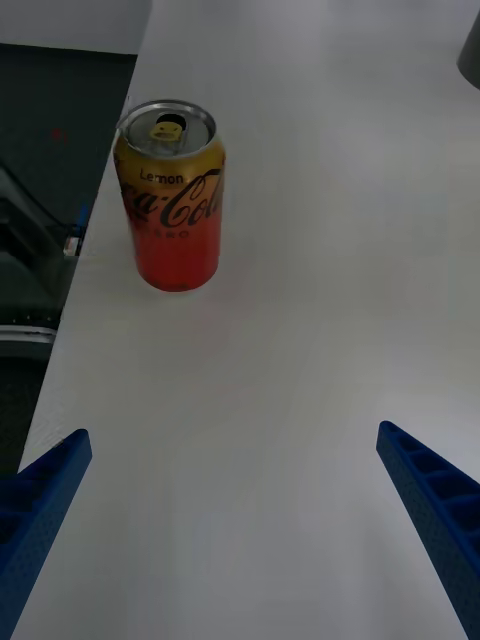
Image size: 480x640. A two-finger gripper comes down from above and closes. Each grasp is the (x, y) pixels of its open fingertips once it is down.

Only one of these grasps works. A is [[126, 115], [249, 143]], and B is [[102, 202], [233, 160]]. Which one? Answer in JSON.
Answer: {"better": "B", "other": "slips"}

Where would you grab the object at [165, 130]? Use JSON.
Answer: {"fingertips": [[97, 172], [240, 174]]}

